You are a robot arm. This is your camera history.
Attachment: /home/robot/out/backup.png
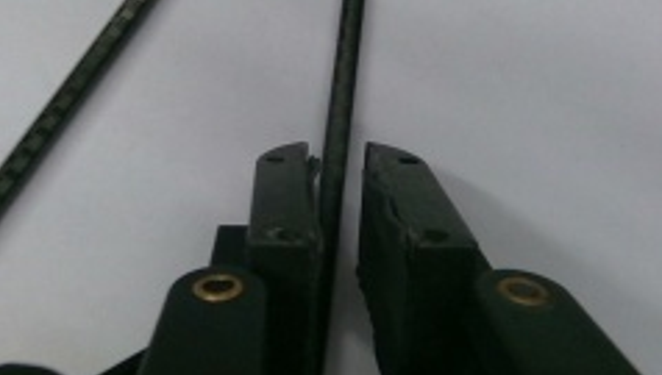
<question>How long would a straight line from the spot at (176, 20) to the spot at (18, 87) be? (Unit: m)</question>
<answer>0.04</answer>
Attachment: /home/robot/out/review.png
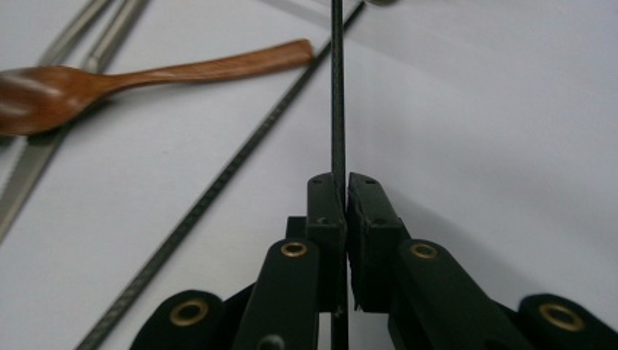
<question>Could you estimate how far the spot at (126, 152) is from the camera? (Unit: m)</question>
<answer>0.16</answer>
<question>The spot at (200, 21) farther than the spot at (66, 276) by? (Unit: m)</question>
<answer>0.05</answer>
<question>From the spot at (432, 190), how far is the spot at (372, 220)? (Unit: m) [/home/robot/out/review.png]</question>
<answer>0.07</answer>
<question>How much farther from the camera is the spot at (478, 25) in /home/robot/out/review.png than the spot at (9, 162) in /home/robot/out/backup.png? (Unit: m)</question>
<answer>0.06</answer>
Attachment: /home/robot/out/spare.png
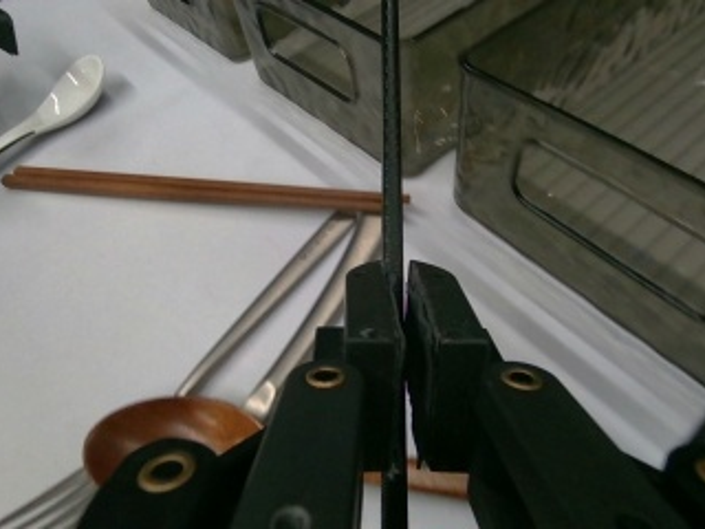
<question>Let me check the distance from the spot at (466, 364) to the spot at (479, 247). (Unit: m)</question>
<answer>0.15</answer>
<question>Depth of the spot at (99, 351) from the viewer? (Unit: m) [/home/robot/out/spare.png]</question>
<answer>0.22</answer>
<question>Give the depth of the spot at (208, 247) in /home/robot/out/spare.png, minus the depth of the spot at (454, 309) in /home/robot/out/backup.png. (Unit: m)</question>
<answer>0.17</answer>
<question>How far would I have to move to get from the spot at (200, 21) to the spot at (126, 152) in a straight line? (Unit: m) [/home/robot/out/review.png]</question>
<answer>0.09</answer>
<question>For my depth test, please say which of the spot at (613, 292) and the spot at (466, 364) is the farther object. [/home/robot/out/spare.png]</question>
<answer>spot at (613, 292)</answer>
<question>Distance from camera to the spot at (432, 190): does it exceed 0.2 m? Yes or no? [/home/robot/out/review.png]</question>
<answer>No.</answer>
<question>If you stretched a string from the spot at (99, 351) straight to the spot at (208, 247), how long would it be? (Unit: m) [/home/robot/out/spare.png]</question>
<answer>0.07</answer>
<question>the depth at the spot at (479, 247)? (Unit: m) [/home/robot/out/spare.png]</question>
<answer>0.22</answer>
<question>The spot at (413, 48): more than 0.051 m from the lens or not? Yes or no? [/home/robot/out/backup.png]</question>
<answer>Yes.</answer>
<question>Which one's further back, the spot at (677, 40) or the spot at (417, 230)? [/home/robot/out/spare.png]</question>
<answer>spot at (677, 40)</answer>
